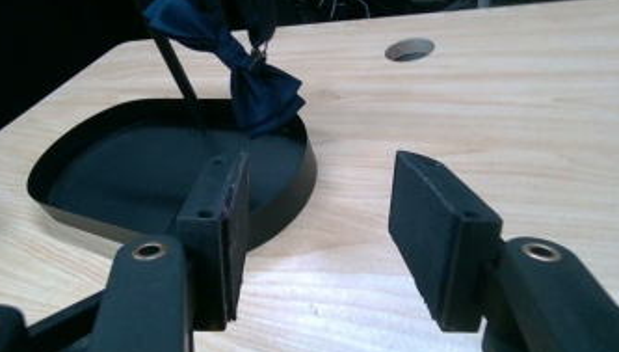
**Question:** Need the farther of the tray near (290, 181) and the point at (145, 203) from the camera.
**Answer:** The point at (145, 203), by depth.

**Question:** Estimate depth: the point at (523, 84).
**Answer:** The point at (523, 84) sits about 33.0 cm away.

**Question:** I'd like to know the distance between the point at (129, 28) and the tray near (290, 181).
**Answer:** The distance is about 140.0 cm.

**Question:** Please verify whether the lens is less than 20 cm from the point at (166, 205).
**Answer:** no

